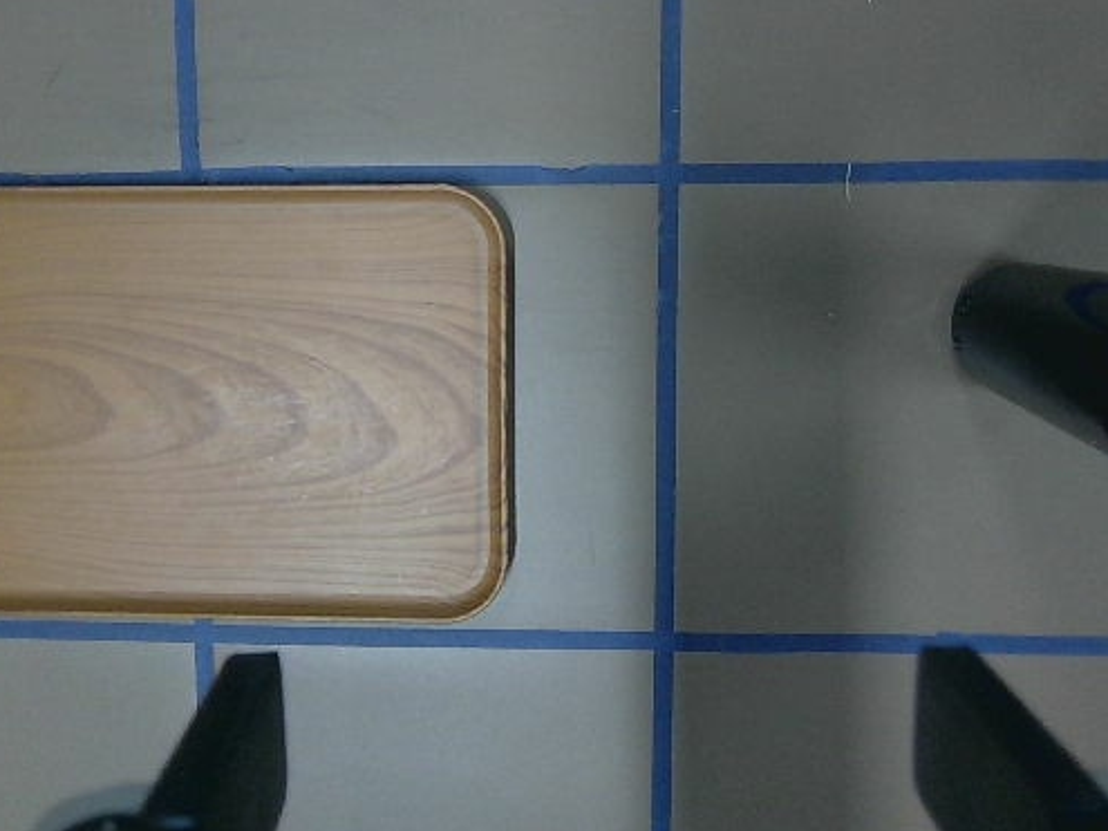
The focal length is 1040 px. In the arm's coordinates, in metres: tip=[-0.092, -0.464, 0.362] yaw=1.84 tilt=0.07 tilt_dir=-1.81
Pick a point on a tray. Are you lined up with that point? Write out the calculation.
Tray: pixel (209, 399)
Spot straight below the gripper: (580, 361)
Offset right in the image ~ -0.192 m
Offset up in the image ~ -0.019 m
Image right, in the arm's axes = (cos(yaw), sin(yaw)) = (cos(1.84), sin(1.84)) = (-0.266, 0.964)
Image up, in the arm's axes = (-sin(yaw), cos(yaw)) = (-0.964, -0.266)
Move = offset right * image right + offset up * image up = -0.192 * (-0.266, 0.964) + (-0.019) * (-0.964, -0.266) = (0.069, -0.180) m
New position = tip + move = (-0.092, -0.464) + (0.069, -0.180) = (-0.023, -0.644) m
Distance to move = sqrt(0.069**2 + (-0.180)**2) = 0.193 m
Lined up (within 0.02 m)? 0.193 >= 0.02, so no
